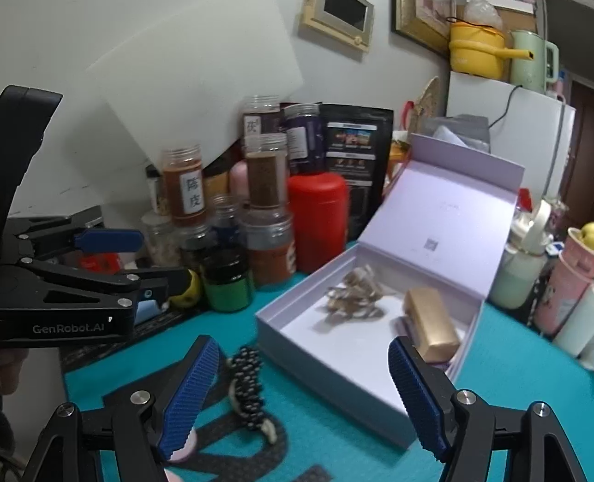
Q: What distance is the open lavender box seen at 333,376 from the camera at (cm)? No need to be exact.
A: I'd say 25 cm.
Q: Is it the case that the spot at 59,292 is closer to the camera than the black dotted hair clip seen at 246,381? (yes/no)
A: yes
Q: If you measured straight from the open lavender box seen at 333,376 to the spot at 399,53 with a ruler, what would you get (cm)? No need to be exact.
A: It's about 92 cm.
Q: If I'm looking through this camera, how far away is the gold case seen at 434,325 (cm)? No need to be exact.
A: The camera is 29 cm from the gold case seen at 434,325.
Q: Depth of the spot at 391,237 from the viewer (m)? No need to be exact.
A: Depth: 0.43 m.
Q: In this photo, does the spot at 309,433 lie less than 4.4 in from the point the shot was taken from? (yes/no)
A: no
